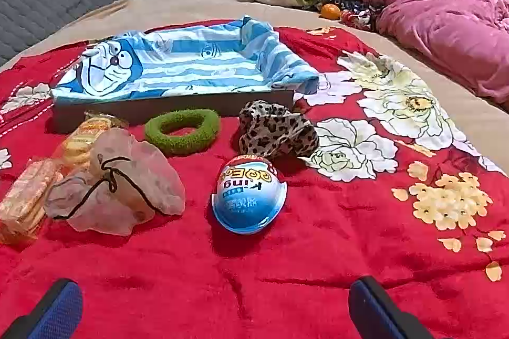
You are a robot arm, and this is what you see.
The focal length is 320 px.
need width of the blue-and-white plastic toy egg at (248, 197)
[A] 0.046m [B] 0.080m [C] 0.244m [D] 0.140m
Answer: A
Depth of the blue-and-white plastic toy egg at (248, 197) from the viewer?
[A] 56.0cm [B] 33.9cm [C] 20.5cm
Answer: C
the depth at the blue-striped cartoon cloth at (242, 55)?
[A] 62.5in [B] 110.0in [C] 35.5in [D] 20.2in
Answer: D
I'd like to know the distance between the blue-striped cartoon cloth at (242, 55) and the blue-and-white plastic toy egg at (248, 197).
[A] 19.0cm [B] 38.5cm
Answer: B
